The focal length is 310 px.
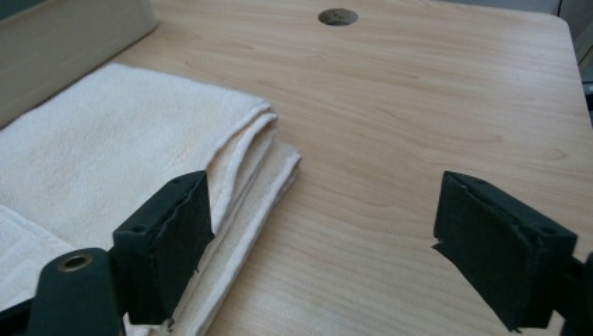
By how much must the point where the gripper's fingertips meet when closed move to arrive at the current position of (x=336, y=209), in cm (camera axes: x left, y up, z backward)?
(-1.7, -2.1, -8.6)

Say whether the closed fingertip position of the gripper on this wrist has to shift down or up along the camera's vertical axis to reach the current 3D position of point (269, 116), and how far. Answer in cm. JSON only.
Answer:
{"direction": "up", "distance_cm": 3.7}

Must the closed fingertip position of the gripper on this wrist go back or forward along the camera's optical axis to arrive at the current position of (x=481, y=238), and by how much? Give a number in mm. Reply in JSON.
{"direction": "back", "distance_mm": 36}

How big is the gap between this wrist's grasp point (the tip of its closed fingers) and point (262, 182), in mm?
76

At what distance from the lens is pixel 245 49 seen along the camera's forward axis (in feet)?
1.095

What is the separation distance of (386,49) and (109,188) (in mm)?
287

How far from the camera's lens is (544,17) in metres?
0.349

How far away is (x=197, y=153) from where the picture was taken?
0.172 meters

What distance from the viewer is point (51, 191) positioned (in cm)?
15.5

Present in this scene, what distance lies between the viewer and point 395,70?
0.969 feet

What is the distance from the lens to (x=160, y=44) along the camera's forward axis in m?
0.352

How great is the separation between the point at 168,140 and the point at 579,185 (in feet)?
0.875

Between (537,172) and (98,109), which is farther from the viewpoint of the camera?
(537,172)

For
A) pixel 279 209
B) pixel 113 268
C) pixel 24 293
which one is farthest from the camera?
pixel 279 209

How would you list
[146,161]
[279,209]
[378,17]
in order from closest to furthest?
[146,161], [279,209], [378,17]

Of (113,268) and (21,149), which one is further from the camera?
(21,149)

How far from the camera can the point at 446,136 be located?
0.772ft

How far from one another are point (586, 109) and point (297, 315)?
0.282 m

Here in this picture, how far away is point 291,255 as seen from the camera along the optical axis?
0.179 meters

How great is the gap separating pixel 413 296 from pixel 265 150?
116mm

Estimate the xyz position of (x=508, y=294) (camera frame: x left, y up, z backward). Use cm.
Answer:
(-4.8, -2.9, -6.8)

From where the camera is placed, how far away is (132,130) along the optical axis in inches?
7.23

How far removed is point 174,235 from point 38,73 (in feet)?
0.998

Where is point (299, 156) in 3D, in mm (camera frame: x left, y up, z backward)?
(-3, 8, -204)

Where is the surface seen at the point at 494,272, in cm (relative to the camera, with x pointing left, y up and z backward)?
(-4.8, -2.5, -7.2)

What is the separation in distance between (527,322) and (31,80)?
37.0 cm

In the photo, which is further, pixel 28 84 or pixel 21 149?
pixel 28 84
